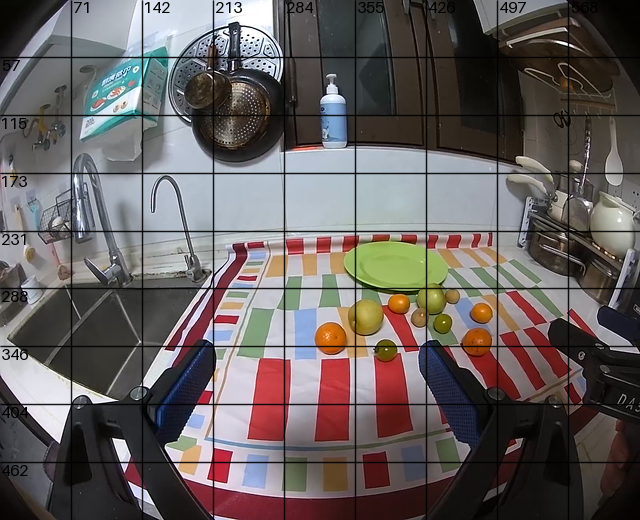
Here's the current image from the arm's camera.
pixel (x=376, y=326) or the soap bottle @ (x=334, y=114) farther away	the soap bottle @ (x=334, y=114)
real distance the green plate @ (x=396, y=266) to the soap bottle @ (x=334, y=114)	37 centimetres
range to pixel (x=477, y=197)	54 centimetres
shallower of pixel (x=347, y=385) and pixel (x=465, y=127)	pixel (x=347, y=385)
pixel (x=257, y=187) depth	54 centimetres
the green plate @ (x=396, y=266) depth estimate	50 centimetres
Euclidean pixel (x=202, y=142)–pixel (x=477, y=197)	71 centimetres
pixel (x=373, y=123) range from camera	53 centimetres
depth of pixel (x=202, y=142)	46 centimetres
